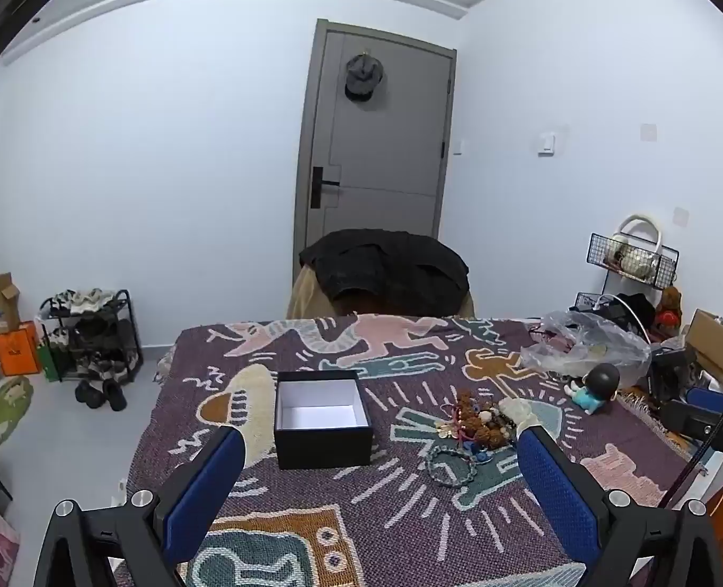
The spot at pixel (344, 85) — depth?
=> Approximately 1.579 m.
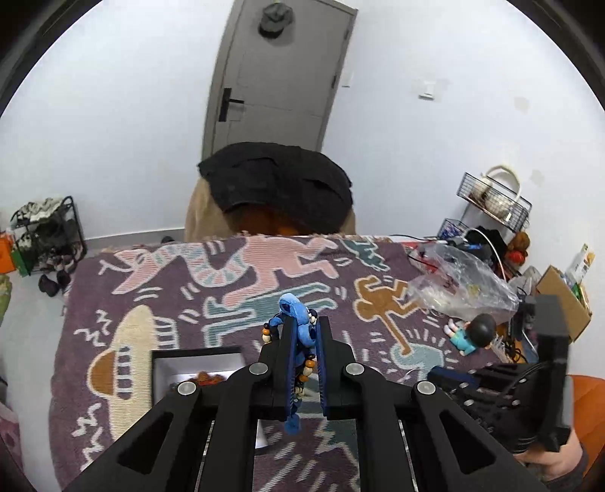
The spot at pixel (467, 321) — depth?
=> Approximately 0.382 m.
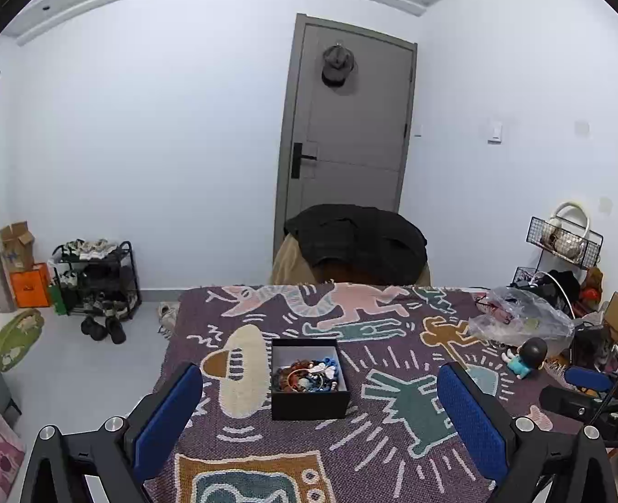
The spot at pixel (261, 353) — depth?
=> Approximately 0.464 m.
